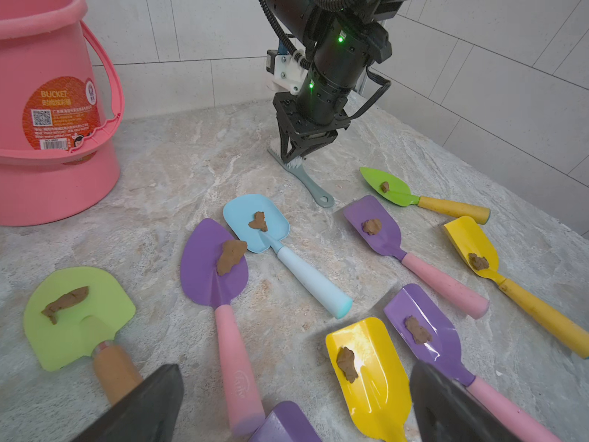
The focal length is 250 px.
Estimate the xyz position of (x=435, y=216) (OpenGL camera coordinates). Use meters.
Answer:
(0.233, 0.005, -0.405)

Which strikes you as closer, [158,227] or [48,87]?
[48,87]

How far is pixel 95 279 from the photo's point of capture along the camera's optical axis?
0.796 ft

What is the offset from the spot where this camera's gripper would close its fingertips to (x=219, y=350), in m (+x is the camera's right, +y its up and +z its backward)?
(-0.066, -0.049, -0.116)

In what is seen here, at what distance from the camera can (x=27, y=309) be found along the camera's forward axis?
0.222m

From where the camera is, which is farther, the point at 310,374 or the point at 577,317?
the point at 577,317

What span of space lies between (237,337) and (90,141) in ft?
0.832

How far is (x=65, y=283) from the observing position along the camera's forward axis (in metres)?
0.238

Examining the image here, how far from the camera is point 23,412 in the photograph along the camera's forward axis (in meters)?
0.177

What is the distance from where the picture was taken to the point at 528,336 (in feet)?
0.937

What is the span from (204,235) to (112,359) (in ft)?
0.449

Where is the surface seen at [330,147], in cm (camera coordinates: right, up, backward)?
(6.9, 13.3, -48.9)

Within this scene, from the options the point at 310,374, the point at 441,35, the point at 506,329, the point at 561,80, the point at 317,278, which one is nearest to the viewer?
the point at 310,374

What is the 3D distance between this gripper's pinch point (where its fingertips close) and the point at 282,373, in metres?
0.148

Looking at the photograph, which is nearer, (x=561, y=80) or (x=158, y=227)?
(x=158, y=227)

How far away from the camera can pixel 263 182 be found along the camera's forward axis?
0.386m

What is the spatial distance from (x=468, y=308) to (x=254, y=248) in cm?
25.3

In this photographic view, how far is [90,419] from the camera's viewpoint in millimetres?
180

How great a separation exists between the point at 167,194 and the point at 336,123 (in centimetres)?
24.5

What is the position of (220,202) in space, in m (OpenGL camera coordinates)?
(-0.102, 0.023, -0.345)

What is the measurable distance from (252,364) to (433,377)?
0.184 meters

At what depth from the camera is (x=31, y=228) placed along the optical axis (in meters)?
0.276

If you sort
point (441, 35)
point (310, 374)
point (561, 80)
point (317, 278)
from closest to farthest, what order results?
point (310, 374)
point (317, 278)
point (561, 80)
point (441, 35)

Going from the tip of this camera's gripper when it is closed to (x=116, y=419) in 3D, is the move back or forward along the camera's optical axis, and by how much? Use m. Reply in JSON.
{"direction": "back", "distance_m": 0.028}

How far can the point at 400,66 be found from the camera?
2.222ft

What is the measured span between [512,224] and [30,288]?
25.89 inches

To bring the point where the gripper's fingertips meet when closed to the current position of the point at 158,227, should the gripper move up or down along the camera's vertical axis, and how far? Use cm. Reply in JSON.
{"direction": "up", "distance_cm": 4.6}
